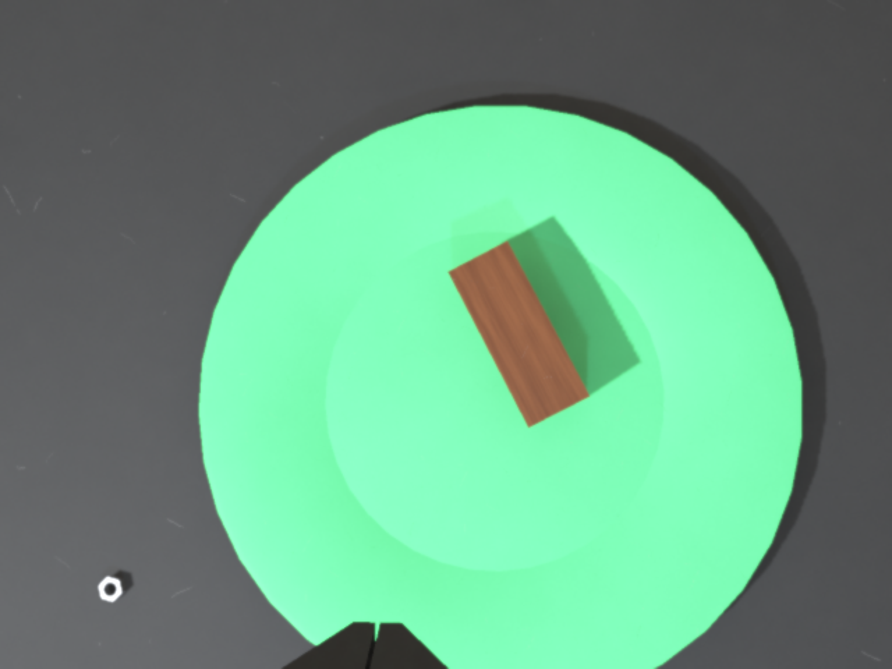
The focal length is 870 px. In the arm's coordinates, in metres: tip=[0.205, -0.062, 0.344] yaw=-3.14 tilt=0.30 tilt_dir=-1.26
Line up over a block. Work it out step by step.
Block: at (519, 335)
Going straight down, the gripper lands at: (480, 501)
Gap right in the picture ~ 0.017 m
Gap up in the picture ~ 0.072 m
Picture right, in the arm's axes = (cos(yaw), sin(yaw)) = (cos(-3.14), sin(-3.14)) = (-1.000, -0.002)
Picture up, in the arm's axes = (-sin(yaw), cos(yaw)) = (0.002, -1.000)
Move = gap right * picture right + gap up * picture up = 0.017 * (-1.000, -0.002) + 0.072 * (0.002, -1.000) = (-0.017, -0.072) m
Goal = tip + move = (0.205, -0.062) + (-0.017, -0.072) = (0.188, -0.134) m
Distance to move = sqrt((-0.017)**2 + (-0.072)**2) = 0.074 m
Already lined up (within 0.02 m)? 0.074 >= 0.02, so no
